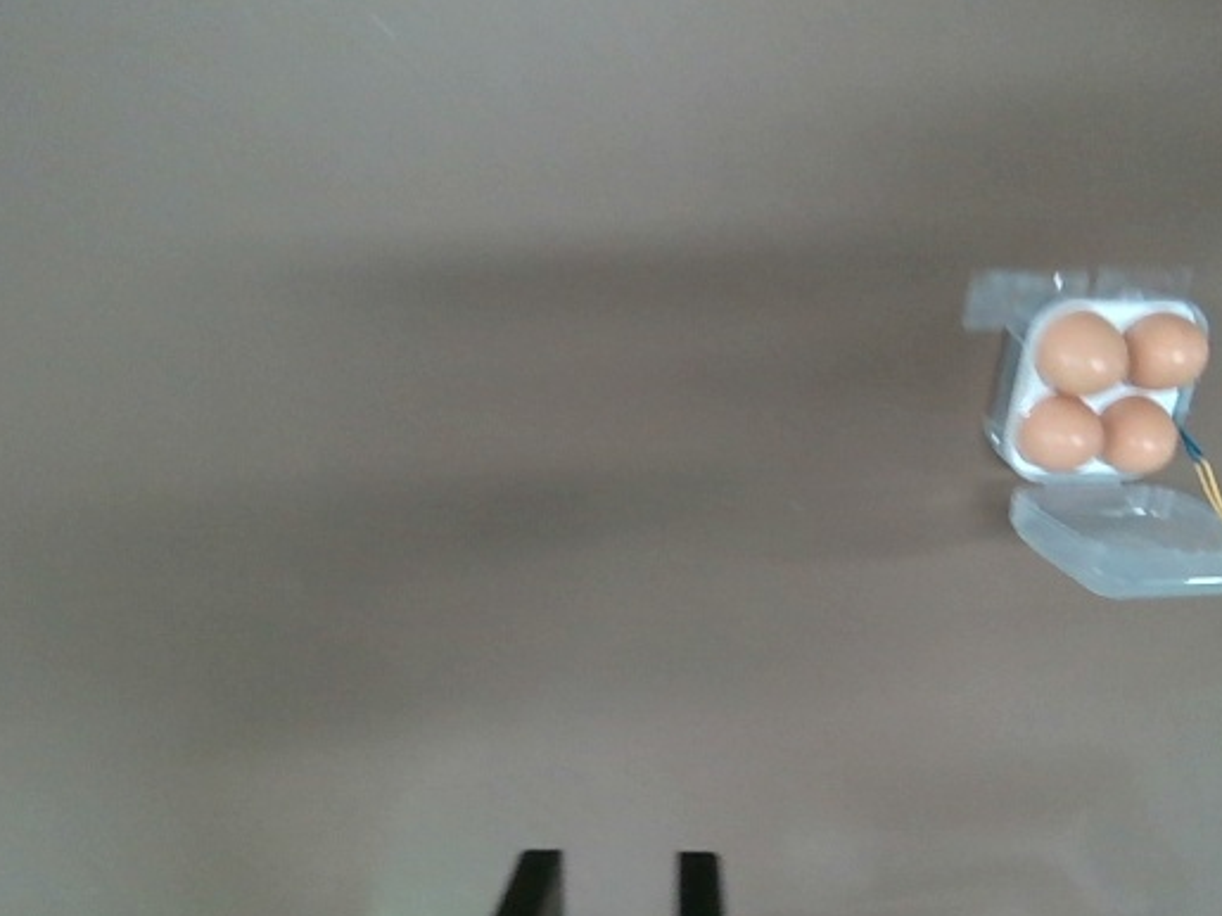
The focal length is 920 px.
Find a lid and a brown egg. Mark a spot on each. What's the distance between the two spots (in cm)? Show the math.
Lid: at (1168, 554), depth ~ 44.3 cm
Brown egg: at (1168, 345), depth ~ 47.3 cm
Difference across the image ~ 11.0 cm
Depth difference = 47.3 - 44.3 = 3.0 cm
Straight-line distance = sqrt(difference across the image**2 + depth difference**2) = sqrt(11.0**2 + 3.0**2) = 11.4 cm
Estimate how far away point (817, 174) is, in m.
0.445
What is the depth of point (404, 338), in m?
0.450
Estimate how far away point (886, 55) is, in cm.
42.4
